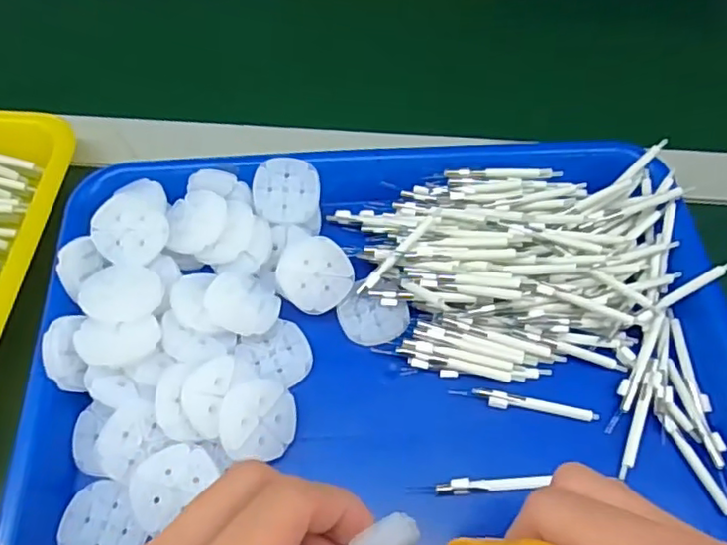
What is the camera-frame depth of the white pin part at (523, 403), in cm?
28.8
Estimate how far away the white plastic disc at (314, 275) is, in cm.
30.0
